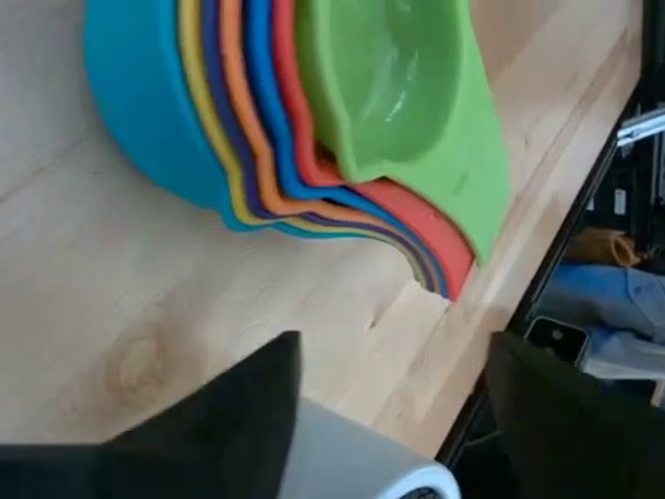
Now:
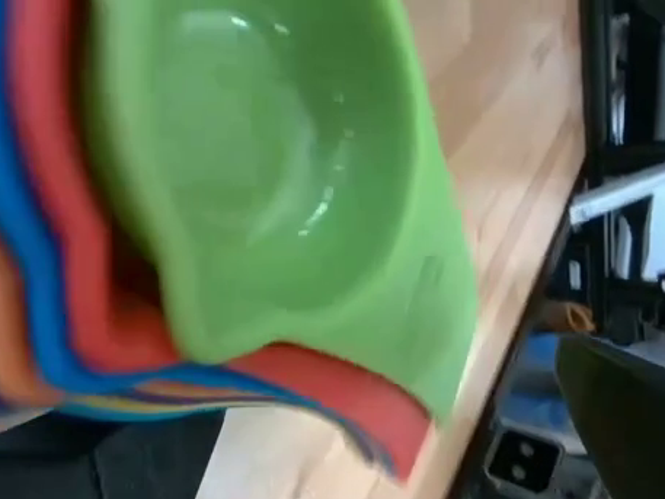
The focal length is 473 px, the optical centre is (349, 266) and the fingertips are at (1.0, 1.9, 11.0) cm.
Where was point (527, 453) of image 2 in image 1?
[557, 336]
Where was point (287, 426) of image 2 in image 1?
[369, 272]
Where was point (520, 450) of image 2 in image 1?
[552, 335]
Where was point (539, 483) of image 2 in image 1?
[568, 358]
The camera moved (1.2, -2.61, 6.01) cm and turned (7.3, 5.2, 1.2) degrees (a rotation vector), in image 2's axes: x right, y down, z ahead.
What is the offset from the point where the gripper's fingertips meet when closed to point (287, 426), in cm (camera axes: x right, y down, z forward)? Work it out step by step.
Match in image 1: (369, 272)
Lens distortion: small
Without the rotation = (369, 272) rotated by (-7.3, -5.2, -1.2) degrees = (327, 333)
Shift in y = 333 - 426 = -93 px
Pixels from centre = 333 - 266 = 67 px
Depth = (focal length * move down - pixels from centre * move ahead) / shift = (473 * (-2.61) - 67 * 6.01) / (-93) = (-1234.53 - 402.67) / (-93) = -1637.2 / (-93) = 17.6 cm
Right of the camera = (x - centre x) * depth / focal length = (287 - 349) * 17.6 / 473 = -2.3 cm
Down from the camera = (y - centre y) * depth / focal length = (426 - 266) * 17.6 / 473 = 6.0 cm
Offset = (right, down, depth) - fingertips = (-2.3, 6.0, 17.6) - (1.0, 1.9, 11.0) = (-3.3, 4.1, 6.6) cm
Between the fingers? no
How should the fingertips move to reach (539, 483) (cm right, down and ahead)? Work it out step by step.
Match in image 1: (568, 358)
Lens distortion: small
Without the rotation = (568, 358) rotated by (-7.3, -5.2, -1.2) degrees = (526, 414)
Shift in y = 414 - 483 = -69 px
Pixels from centre = 414 - 266 = 148 px
Depth = (focal length * move down - pixels from centre * move ahead) / shift = (473 * (-2.61) - 148 * 6.01) / (-69) = (-1234.53 - 889.48) / (-69) = -2124.01 / (-69) = 30.8 cm
Right of the camera ≈ 12.5 cm
Down from the camera ≈ 14.2 cm
Offset = (right, down, depth) - fingertips = (12.5, 14.2, 30.8) - (1.0, 1.9, 11.0) = (11.5, 12.3, 19.8) cm
Between the fingers? no
